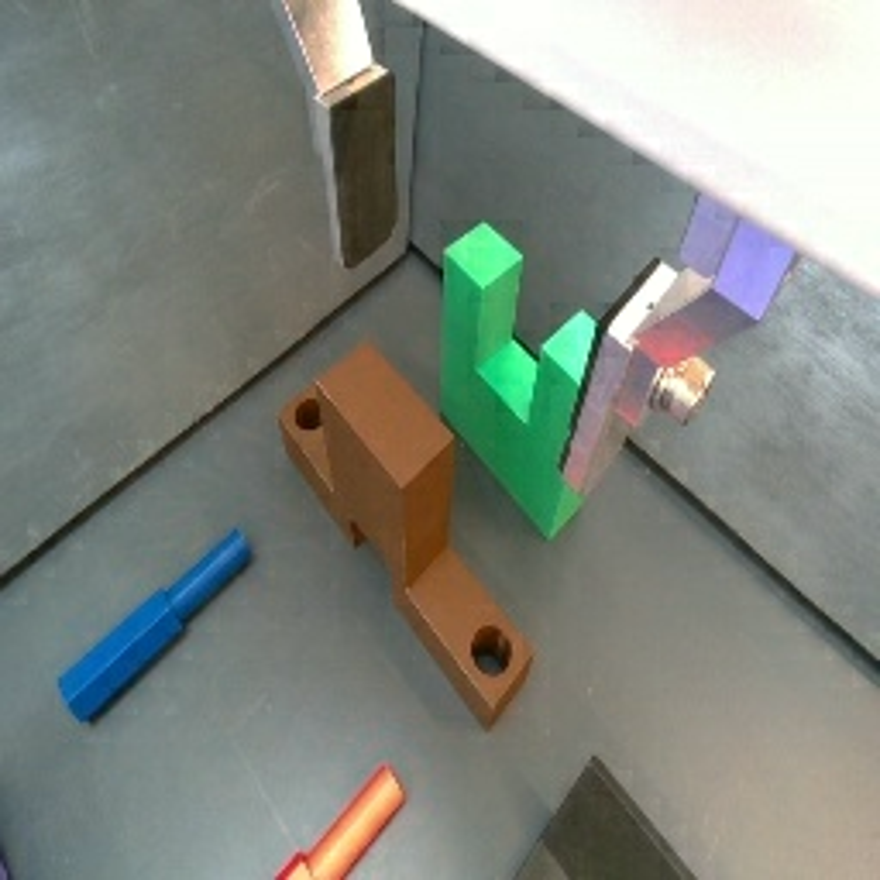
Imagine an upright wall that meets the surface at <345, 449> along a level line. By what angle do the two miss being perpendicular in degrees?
Around 90 deg
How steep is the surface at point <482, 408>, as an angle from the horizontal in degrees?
Around 90 deg
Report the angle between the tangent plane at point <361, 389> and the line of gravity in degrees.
Around 90 deg
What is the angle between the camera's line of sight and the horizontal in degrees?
Around 52 deg
